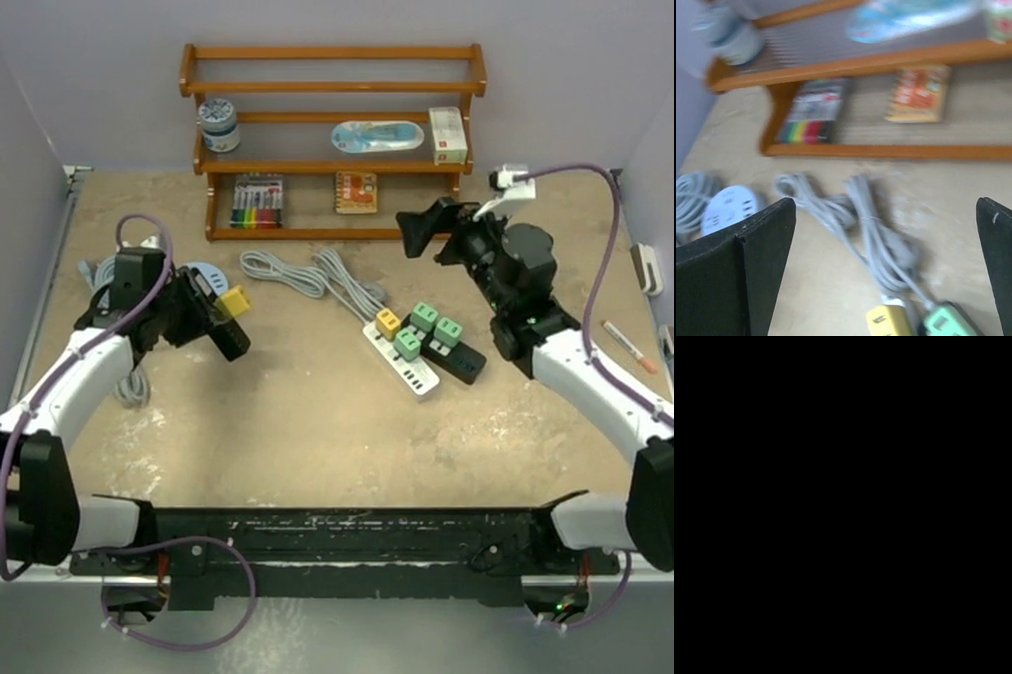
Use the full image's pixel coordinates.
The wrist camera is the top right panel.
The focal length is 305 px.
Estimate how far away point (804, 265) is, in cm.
45.0
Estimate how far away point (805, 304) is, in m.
0.422
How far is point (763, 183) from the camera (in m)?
0.562
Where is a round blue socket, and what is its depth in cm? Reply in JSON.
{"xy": [729, 207], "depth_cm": 51.5}
